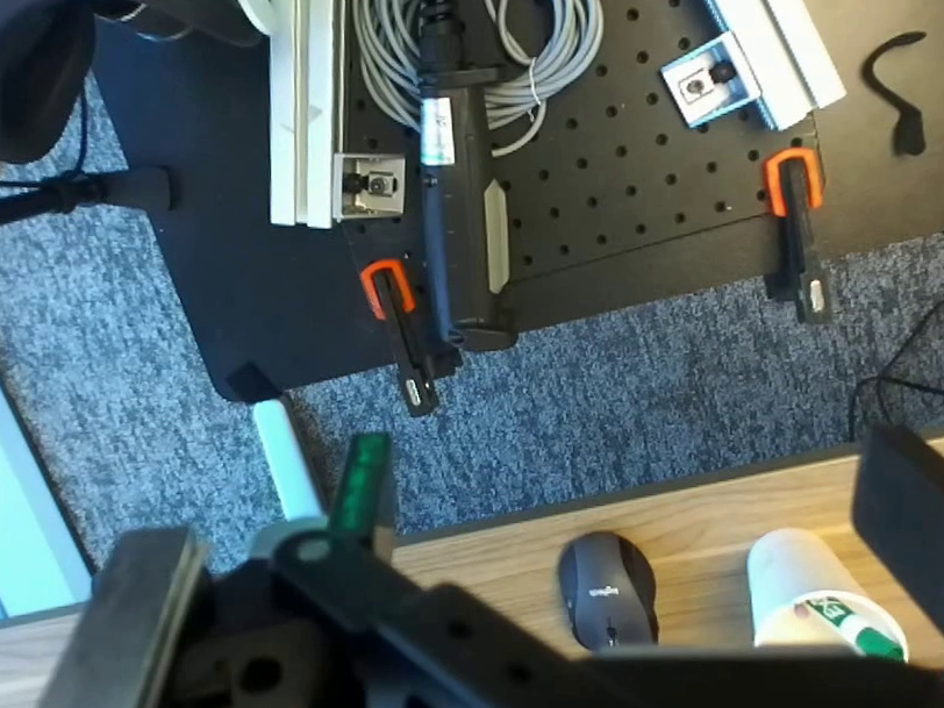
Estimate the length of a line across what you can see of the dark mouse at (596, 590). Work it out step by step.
Actual size ~ 6.9 cm
Edges: (561, 594), (655, 584)
Size in pixels = sqrt((655 - 561)**2 + (594 - 584)**2) = 95 px
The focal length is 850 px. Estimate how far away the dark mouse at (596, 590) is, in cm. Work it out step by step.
Depth = focal length * actual size / size in pixels = 850 * 6.9 / 95 = 61.7 cm
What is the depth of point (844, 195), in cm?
53.5
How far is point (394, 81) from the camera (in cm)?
53.4
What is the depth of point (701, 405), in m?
1.387
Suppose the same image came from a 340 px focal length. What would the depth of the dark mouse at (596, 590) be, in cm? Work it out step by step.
Depth = focal length * actual size / size in pixels = 340 * 6.9 / 95 = 24.7 cm
